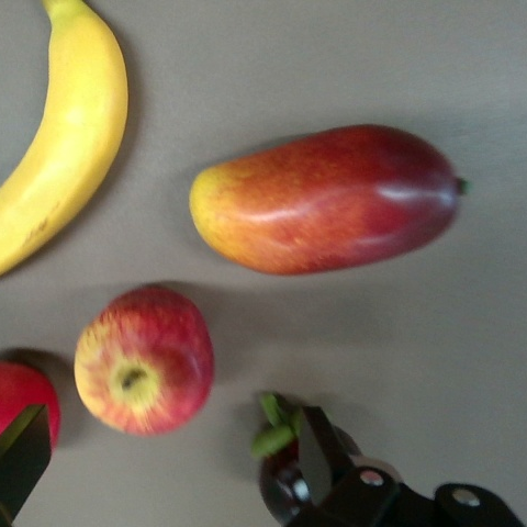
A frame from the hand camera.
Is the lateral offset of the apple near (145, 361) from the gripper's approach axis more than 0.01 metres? yes
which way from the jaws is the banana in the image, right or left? left
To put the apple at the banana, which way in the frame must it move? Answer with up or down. up
